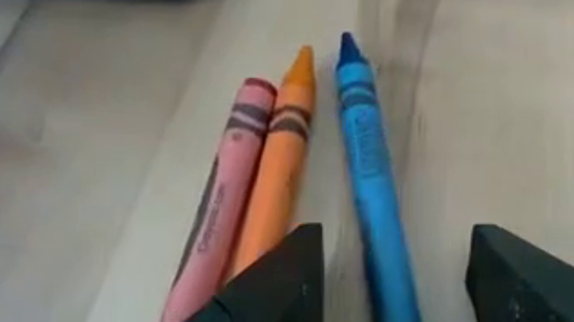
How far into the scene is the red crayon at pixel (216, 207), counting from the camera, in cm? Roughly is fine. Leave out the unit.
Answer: 11
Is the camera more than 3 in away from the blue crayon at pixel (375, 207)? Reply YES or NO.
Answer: YES
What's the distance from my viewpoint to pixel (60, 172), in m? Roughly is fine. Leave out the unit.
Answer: 0.13
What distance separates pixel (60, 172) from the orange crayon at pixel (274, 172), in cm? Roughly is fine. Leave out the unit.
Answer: 5
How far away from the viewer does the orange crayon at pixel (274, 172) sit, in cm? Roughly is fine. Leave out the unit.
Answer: 12
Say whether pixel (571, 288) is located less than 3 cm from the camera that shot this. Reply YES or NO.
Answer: NO
